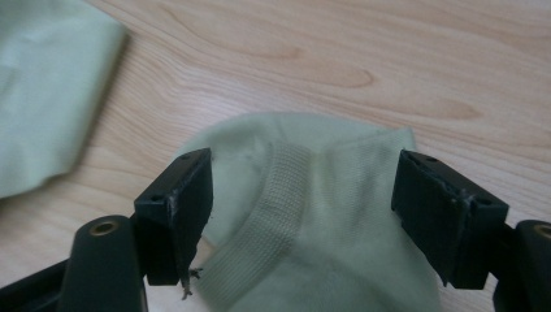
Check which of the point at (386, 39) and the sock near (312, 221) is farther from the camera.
The point at (386, 39)
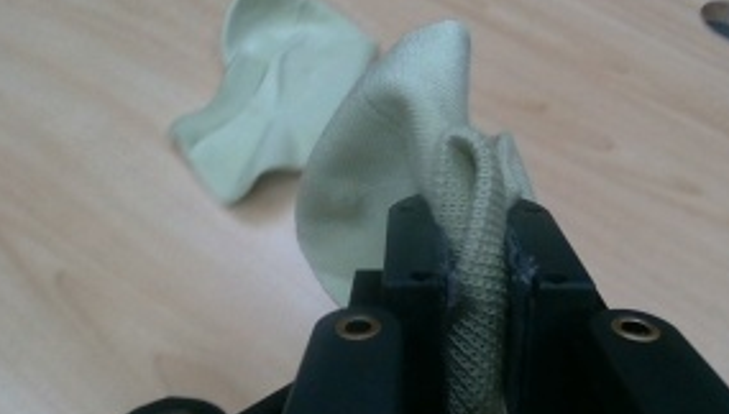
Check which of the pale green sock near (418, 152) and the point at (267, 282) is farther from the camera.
The point at (267, 282)
